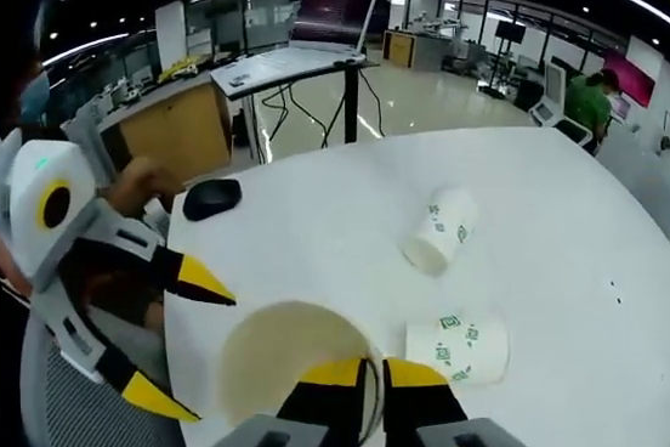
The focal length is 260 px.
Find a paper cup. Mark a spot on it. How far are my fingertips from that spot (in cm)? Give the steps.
Where the fingertips would meet: at (393, 337), depth: about 12.8 cm
Paper cup: at (447, 226), depth: about 25.7 cm
Ahead = object depth - fingertip depth = 25.7 - 12.8 = 12.9 cm
Right of the fingertips: about 6.7 cm
Down from the fingertips: about -6.3 cm
Total distance = sqrt(ahead^2 + right^2 + down^2) = sqrt(12.9^2 + 6.7^2 + (-6.3)^2) = 15.8 cm
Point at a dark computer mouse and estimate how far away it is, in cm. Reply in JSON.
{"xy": [209, 198], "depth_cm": 31.4}
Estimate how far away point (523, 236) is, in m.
0.34
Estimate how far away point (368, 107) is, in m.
2.42
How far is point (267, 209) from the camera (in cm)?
33.6
